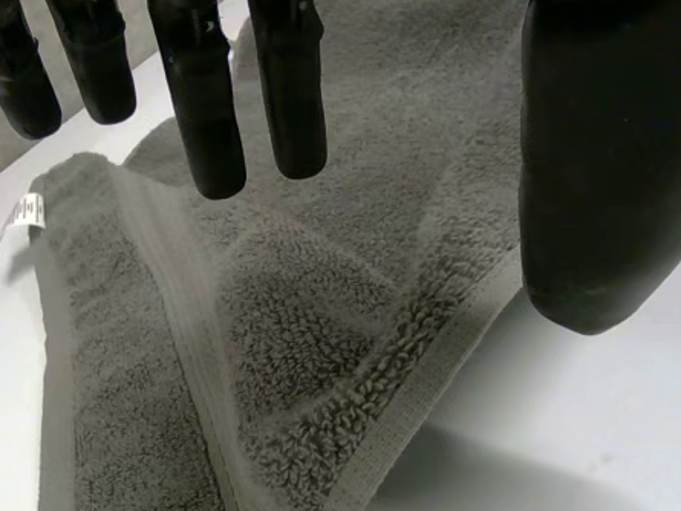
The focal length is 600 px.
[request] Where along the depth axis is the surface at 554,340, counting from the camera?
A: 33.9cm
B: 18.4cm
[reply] B
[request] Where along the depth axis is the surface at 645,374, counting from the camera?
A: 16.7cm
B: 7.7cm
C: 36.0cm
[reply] A
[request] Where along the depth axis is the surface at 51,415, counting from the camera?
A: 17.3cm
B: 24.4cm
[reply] B
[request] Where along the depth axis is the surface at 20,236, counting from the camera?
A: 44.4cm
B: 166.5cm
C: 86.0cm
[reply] A
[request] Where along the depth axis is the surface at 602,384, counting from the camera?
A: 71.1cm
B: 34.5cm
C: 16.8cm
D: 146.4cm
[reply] C
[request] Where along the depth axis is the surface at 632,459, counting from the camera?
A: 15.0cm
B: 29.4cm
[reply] A
